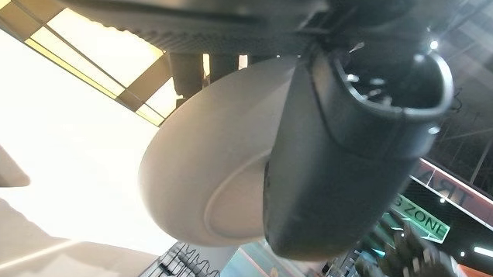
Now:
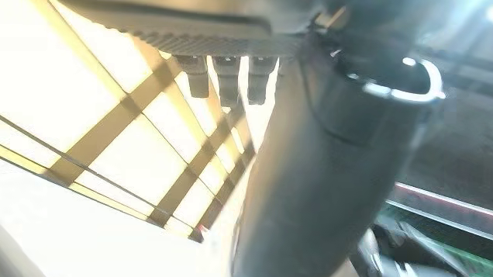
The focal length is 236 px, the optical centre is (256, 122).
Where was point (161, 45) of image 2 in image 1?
on the gripper
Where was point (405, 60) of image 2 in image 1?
on the gripper
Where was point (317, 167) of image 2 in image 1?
moved
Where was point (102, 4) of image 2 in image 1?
on the gripper
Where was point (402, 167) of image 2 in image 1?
on the gripper
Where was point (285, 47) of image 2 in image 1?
on the gripper
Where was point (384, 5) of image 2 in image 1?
on the gripper
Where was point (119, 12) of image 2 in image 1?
on the gripper
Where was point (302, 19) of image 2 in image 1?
on the gripper
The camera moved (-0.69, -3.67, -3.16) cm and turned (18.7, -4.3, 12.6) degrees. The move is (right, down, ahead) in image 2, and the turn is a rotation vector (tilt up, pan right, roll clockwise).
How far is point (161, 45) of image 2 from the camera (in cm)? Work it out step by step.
Same point in image 1: it moves with the camera, so can't triangulate
Depth by eye ≈ 6.6 cm
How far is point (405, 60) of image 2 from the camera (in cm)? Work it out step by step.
Same point in image 1: it moves with the camera, so can't triangulate
Depth by eye ≈ 5.5 cm
